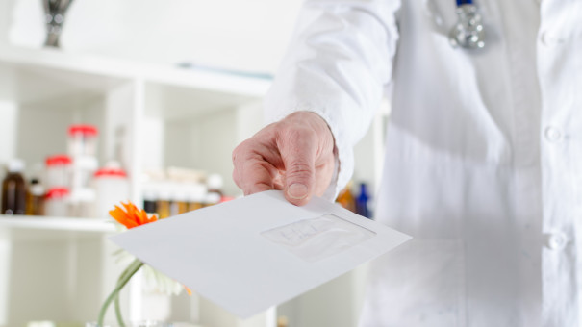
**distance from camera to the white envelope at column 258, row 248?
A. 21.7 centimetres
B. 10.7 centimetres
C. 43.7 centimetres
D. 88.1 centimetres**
D. 88.1 centimetres

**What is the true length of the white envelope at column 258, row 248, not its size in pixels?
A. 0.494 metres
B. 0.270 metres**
B. 0.270 metres

